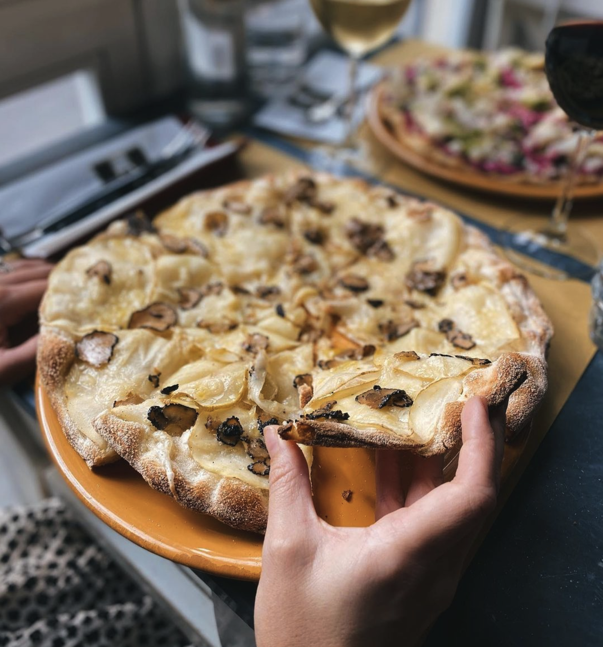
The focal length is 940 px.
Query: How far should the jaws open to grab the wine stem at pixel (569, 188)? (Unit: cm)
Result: 0.8 centimetres
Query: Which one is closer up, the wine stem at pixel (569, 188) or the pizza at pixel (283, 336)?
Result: the pizza
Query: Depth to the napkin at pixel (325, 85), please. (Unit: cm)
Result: 95.9 centimetres
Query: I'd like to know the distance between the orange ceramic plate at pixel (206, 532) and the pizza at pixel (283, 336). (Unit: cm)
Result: 14.5 centimetres
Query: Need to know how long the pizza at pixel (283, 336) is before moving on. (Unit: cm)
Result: 31.2 centimetres
